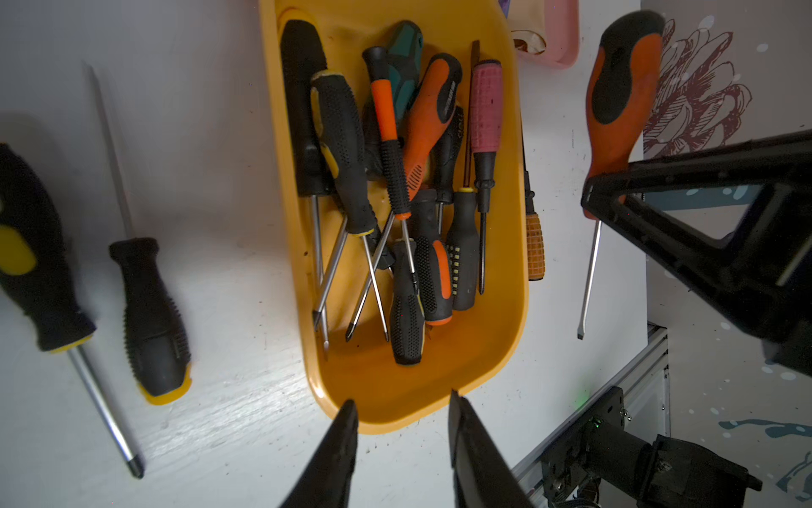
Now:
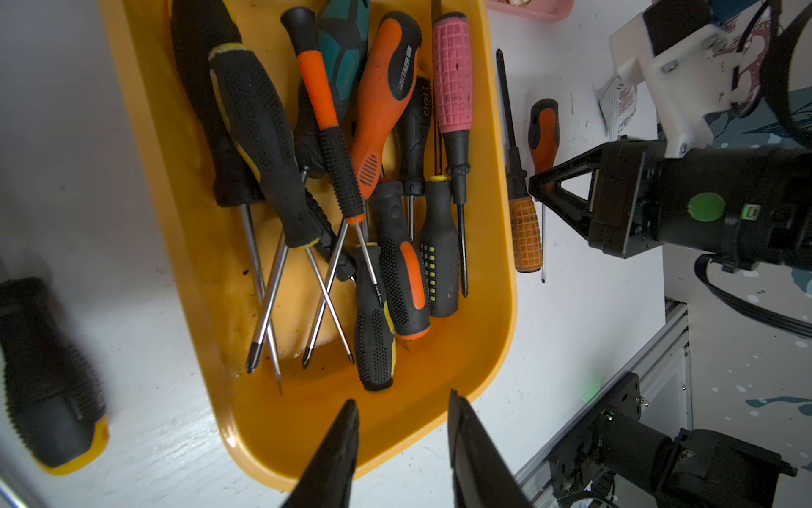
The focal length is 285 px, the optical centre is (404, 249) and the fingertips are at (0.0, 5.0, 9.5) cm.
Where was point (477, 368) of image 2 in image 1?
[489, 358]
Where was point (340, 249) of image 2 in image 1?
[385, 241]
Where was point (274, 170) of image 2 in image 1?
[350, 169]
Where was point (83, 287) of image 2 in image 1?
[181, 253]
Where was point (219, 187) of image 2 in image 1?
[299, 179]
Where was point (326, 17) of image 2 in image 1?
[392, 54]
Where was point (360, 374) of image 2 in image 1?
[394, 349]
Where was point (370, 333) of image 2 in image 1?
[406, 314]
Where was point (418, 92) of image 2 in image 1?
[455, 118]
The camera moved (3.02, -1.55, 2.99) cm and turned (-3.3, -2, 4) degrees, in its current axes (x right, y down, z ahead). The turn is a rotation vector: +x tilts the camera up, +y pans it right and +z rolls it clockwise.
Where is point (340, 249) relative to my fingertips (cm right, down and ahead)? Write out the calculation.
In image 1: (385, 241)
Lens distortion: small
With the camera's turn undone = (385, 241) rotated by (3.3, 2, -4) degrees = (394, 226)
Shift in x = 394 - 340 = 54 px
Pixels from centre = 394 - 404 = -10 px
Depth = (focal length * move right - pixels from centre * move ahead) / shift = (285 * 3.02 - (-10) * 2.99) / 54 = (860.7 - (-29.9)) / 54 = 890.6 / 54 = 16.5 cm
Right of the camera = (x - centre x) * depth / focal length = (340 - 404) * 16.5 / 285 = -3.7 cm
Down from the camera = (y - centre y) * depth / focal length = (249 - 249) * 16.5 / 285 = 0.0 cm
Offset = (right, down, depth) - fingertips = (-3.7, 0.0, 16.5) - (0.0, 5.0, 9.5) = (-3.7, -5.0, 7.0) cm
Is that point where the fingertips would close? no
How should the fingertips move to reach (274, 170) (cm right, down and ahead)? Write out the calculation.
In image 1: (350, 169)
Lens distortion: small
With the camera's turn undone = (350, 169) rotated by (3.3, 2, -4) degrees = (353, 155)
Shift in x = 353 - 274 = 79 px
Pixels from centre = 353 - 404 = -51 px
Depth = (focal length * move right - pixels from centre * move ahead) / shift = (285 * 3.02 - (-51) * 2.99) / 79 = (860.7 - (-152.49)) / 79 = 1013.19 / 79 = 12.8 cm
Right of the camera ~ -5.8 cm
Down from the camera ~ -3.3 cm
Offset = (right, down, depth) - fingertips = (-5.8, -3.3, 12.8) - (0.0, 5.0, 9.5) = (-5.8, -8.3, 3.3) cm
Is that point where the fingertips would close? no
